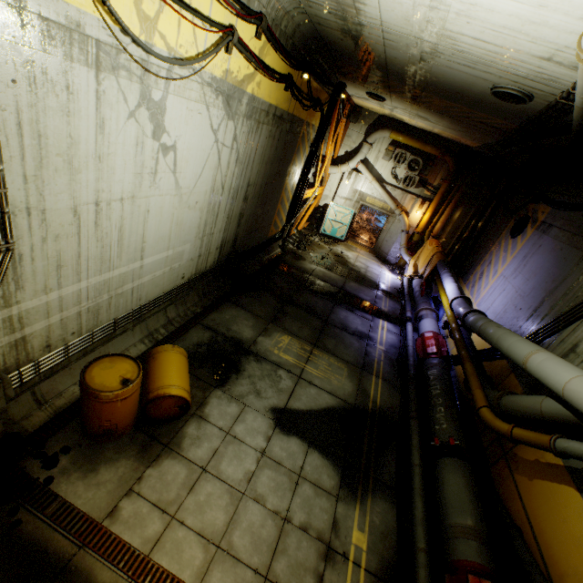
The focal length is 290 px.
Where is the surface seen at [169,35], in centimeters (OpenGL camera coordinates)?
(-167, 352, -400)

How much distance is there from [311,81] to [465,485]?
1104 cm

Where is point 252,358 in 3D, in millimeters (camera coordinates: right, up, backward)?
(-968, -1673, -7285)

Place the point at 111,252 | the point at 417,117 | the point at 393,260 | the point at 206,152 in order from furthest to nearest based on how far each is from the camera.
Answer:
the point at 393,260 > the point at 417,117 > the point at 206,152 > the point at 111,252

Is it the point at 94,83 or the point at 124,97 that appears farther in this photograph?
the point at 124,97

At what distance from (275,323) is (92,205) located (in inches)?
225

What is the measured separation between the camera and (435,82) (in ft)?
24.0

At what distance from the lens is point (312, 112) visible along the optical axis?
10.4 m

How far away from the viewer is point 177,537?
3.96m

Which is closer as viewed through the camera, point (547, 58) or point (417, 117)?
point (547, 58)

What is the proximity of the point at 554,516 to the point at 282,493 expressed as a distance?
429 centimetres

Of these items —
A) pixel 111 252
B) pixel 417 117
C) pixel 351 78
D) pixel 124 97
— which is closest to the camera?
pixel 124 97

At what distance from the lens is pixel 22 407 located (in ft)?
14.6

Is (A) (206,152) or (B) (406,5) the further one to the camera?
(A) (206,152)

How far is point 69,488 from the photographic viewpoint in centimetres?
402

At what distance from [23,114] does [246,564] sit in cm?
597

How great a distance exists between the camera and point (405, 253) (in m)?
16.6

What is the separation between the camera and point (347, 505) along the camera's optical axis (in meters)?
5.07

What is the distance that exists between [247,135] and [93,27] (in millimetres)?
4115

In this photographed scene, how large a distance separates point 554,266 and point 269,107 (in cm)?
825

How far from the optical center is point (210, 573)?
12.4ft

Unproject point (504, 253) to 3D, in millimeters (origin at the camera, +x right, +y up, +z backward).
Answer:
(7434, 1321, -10188)

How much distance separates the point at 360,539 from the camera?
4684 millimetres
